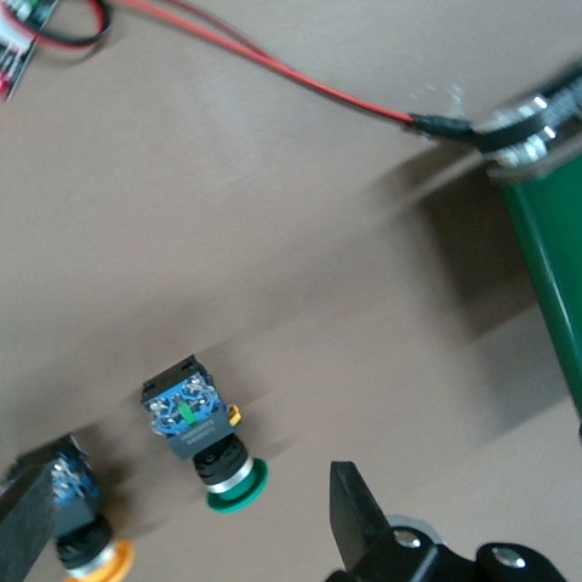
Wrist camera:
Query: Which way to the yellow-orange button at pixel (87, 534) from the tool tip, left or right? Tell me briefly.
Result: Hmm, left.
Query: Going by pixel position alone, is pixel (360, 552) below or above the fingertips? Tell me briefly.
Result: In the image, pixel (360, 552) is below the fingertips.
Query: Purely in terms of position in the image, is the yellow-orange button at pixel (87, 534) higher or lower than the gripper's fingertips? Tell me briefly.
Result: The yellow-orange button at pixel (87, 534) is lower in the image.
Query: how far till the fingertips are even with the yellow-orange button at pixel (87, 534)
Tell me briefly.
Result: Around 74 mm forward.
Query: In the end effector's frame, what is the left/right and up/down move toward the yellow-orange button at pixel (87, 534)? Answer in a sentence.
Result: The in-plane displacement from the gripper axis to the yellow-orange button at pixel (87, 534) amounts to 61 mm left and 69 mm down.
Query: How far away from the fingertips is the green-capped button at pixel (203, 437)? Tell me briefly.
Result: Around 73 mm to the green-capped button at pixel (203, 437).
